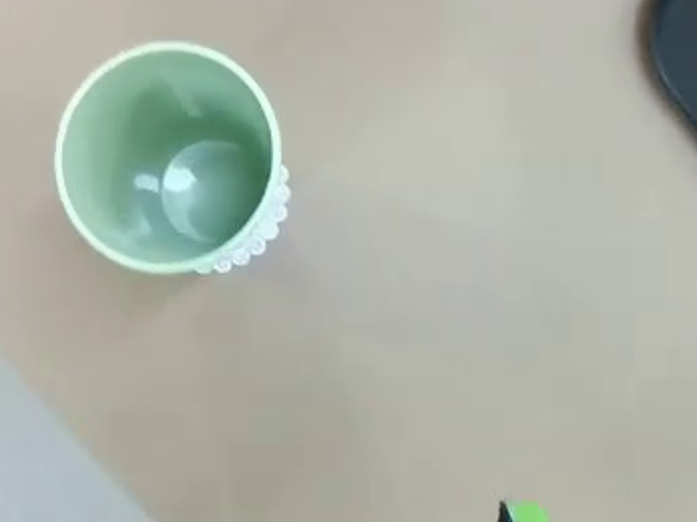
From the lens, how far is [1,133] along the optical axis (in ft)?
1.348

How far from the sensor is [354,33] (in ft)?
1.408

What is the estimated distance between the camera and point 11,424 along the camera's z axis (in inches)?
48.54

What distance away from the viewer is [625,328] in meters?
0.445

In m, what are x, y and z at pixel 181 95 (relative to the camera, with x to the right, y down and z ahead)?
(-0.077, -0.077, 0.325)

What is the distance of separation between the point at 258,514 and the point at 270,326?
119 mm

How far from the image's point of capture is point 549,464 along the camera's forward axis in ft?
1.451

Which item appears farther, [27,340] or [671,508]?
[671,508]

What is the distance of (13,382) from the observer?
1233 mm

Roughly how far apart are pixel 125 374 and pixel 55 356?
1.81 inches

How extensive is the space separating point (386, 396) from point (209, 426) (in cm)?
10.8

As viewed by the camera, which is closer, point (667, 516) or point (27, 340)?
point (27, 340)

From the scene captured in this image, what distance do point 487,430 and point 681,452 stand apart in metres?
0.145

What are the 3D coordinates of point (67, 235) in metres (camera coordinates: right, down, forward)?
(-0.169, -0.016, 0.415)

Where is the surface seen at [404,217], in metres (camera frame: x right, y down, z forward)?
(0.034, -0.026, 0.432)

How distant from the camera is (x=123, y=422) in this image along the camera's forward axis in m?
0.419

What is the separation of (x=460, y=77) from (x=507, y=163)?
60 millimetres

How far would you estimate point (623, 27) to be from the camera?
0.445 m

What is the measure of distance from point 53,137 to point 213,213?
0.368 feet

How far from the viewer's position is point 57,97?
0.414m
